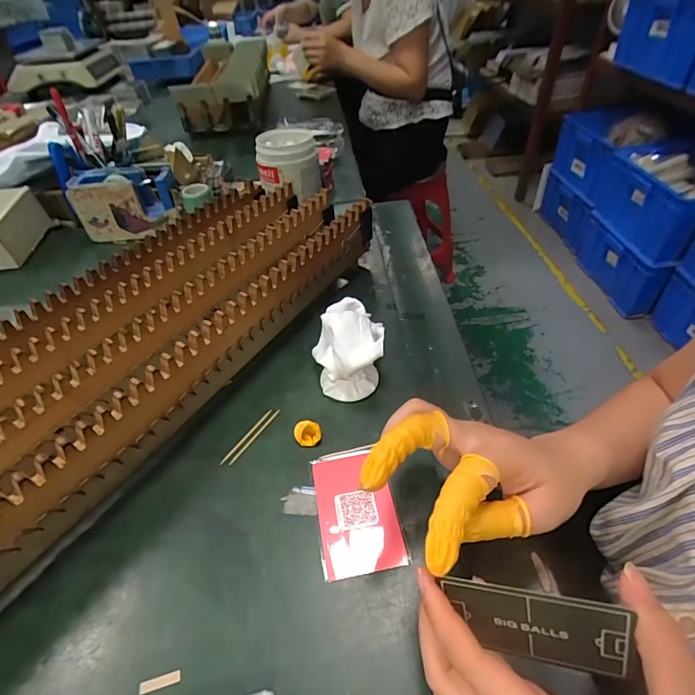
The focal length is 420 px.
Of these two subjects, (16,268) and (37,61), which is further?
(37,61)

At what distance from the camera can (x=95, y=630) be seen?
0.846 feet

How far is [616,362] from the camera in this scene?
4.561 feet

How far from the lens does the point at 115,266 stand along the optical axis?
0.427 meters

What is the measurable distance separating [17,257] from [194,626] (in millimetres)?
542

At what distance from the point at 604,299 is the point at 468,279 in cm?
51.6

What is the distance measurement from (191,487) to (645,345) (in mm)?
1562

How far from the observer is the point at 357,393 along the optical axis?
0.372 m

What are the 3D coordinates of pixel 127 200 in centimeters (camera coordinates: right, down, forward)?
(-29.4, -19.6, 55.9)

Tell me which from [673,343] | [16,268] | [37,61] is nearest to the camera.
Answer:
[16,268]

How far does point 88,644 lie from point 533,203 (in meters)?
2.419

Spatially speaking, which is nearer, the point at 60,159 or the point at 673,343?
the point at 60,159

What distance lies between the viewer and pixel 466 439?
249 mm

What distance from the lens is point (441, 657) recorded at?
0.205 meters

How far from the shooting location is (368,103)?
1297mm

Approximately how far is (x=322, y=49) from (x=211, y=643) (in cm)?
122.0

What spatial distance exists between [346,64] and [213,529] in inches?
48.13

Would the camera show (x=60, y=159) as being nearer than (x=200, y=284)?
No

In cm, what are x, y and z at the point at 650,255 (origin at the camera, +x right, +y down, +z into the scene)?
(100.0, -30.3, 138.4)

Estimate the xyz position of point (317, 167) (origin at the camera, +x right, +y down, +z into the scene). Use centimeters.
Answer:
(-4.8, -29.0, 67.4)

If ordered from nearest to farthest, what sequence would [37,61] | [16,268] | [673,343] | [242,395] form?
[242,395] → [16,268] → [37,61] → [673,343]

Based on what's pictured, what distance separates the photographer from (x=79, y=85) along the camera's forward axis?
1.287 m

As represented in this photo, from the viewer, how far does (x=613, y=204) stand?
1.517m
